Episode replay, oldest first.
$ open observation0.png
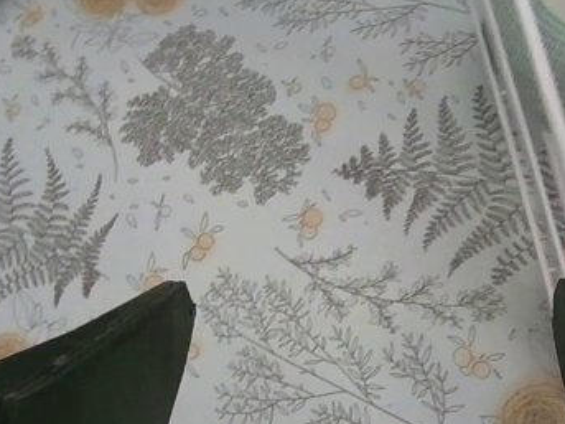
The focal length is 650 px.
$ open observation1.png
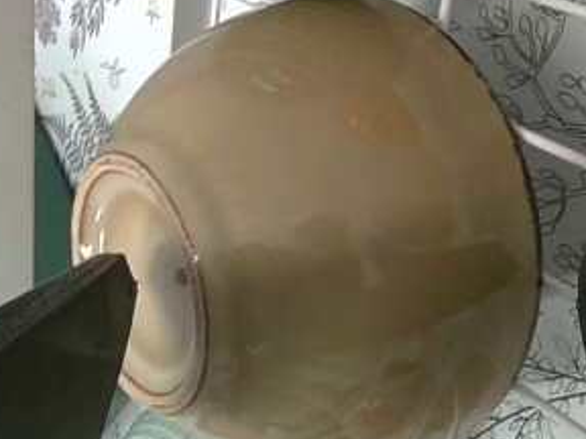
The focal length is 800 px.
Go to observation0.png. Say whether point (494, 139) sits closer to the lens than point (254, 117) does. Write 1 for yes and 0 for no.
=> 1
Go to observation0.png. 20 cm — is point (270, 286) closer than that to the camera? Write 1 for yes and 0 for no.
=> 0
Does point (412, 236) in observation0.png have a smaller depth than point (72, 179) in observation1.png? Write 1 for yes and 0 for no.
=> 1
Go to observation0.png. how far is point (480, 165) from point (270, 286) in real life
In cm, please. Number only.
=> 12.4
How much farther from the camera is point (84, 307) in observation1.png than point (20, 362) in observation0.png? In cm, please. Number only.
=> 2.7
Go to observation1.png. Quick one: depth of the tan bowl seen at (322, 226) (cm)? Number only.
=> 14.1
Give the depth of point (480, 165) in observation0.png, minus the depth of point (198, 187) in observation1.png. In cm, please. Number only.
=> 17.4
